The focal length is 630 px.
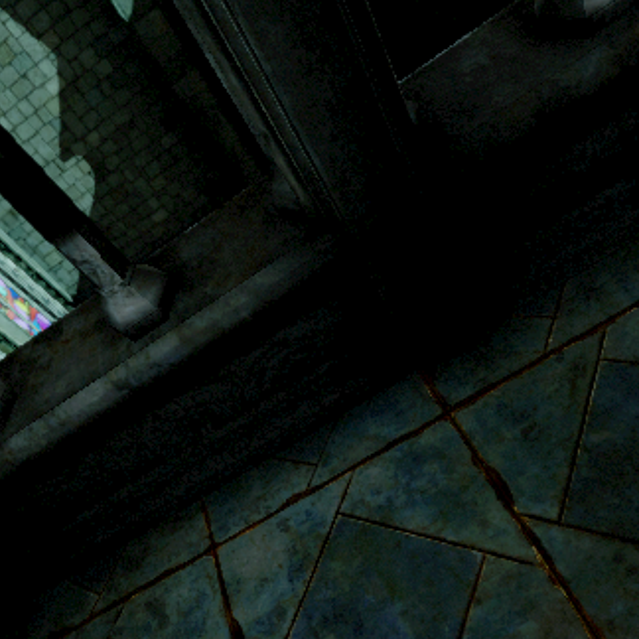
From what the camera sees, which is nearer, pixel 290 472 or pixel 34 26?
pixel 290 472

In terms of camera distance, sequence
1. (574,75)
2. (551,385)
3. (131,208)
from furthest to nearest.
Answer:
(131,208)
(551,385)
(574,75)

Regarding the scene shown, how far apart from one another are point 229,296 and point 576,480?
1628 millimetres

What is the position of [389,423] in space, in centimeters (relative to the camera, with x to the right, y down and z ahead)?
(35, 53, 315)

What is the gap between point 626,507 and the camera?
2438 millimetres

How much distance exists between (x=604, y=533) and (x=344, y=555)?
3.54 feet

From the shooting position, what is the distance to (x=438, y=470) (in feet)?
9.41

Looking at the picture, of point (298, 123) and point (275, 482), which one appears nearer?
point (298, 123)

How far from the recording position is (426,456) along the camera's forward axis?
2.94 m

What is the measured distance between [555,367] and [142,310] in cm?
188

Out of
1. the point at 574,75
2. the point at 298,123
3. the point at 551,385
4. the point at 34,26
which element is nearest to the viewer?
the point at 298,123

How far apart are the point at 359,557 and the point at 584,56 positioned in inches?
87.5

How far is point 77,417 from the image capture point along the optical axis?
2.80 meters

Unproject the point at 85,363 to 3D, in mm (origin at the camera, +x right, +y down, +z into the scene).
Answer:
(-1108, 219, 2911)

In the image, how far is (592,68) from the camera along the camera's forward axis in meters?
2.66

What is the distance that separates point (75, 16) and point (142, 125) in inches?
85.6

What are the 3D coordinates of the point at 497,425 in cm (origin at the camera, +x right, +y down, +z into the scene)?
(81, 50, 289)

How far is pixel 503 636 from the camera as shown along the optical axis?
7.56 ft

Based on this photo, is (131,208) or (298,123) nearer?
(298,123)

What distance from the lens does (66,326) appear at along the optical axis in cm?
320

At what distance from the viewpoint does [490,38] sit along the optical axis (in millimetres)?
3057

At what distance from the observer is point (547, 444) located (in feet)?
8.98

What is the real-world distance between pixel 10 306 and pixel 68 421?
11.4 metres
